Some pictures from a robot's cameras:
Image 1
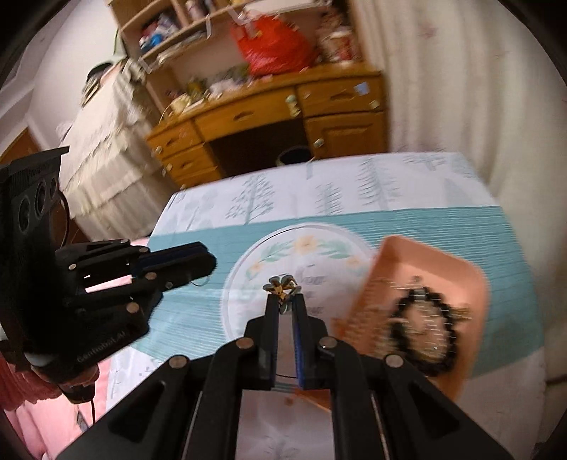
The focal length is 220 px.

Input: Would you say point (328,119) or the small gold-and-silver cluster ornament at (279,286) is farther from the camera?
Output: Point (328,119)
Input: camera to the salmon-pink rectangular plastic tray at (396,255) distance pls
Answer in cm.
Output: 22.0 centimeters
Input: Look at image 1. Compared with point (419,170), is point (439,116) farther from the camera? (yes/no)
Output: Yes
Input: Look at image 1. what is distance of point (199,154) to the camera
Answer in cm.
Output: 98.5 centimeters
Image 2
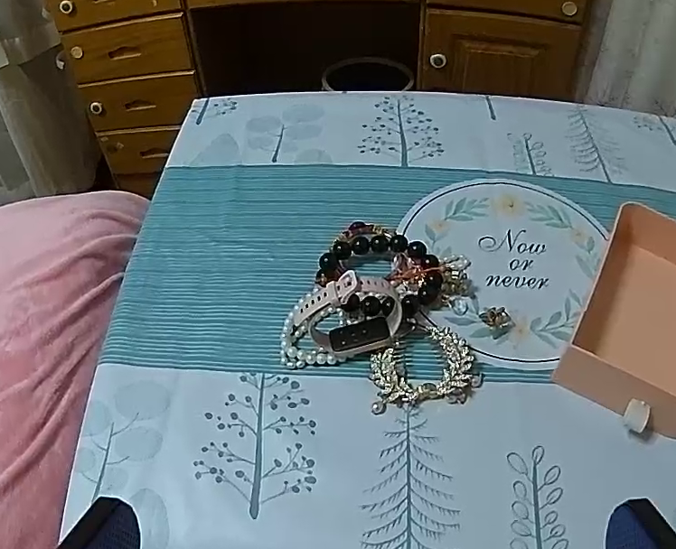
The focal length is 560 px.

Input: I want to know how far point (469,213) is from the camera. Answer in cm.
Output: 48.8 centimeters
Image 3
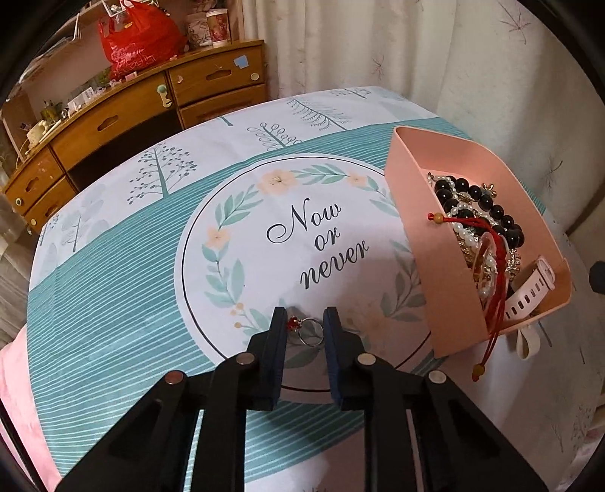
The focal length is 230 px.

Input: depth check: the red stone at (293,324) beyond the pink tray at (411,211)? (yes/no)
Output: No
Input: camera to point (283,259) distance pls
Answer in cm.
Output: 15.1 centimeters
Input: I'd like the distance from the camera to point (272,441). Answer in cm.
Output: 9.3 centimeters
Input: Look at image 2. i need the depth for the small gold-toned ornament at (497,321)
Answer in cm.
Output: 40.2 centimeters
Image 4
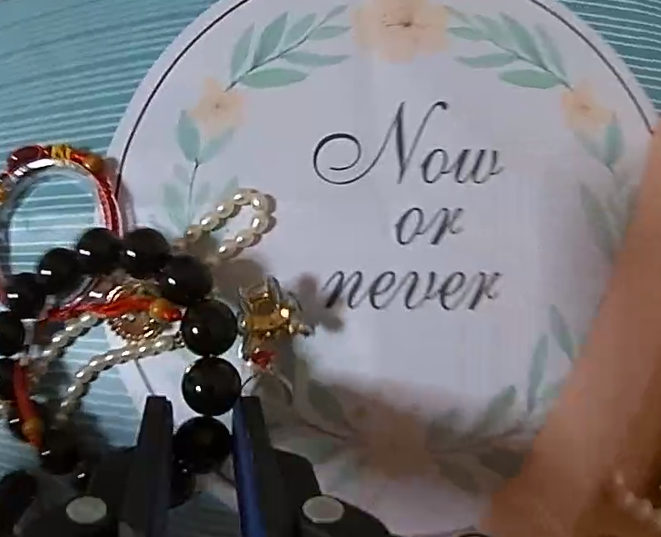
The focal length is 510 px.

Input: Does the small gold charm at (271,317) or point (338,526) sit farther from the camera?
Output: The small gold charm at (271,317)
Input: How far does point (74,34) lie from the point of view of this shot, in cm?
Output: 17.1 centimeters
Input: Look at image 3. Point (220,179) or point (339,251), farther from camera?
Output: Point (220,179)
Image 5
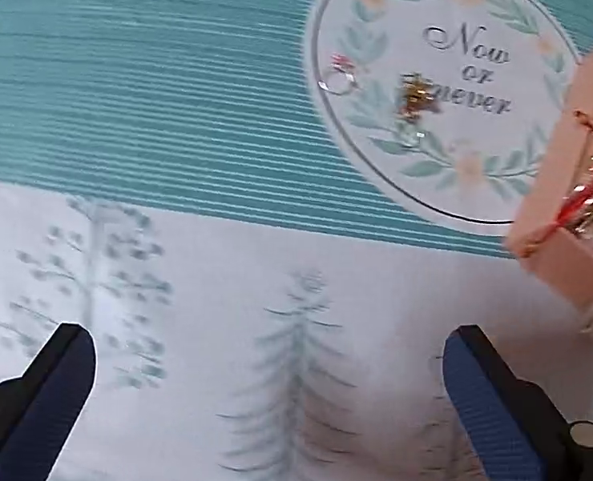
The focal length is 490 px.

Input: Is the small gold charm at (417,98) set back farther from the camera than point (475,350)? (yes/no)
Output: Yes
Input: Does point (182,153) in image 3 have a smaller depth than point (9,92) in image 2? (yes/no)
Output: Yes
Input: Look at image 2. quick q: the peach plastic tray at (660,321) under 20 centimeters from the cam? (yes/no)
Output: No
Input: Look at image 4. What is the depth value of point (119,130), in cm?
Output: 16.3 centimeters
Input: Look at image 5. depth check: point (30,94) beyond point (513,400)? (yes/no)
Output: Yes
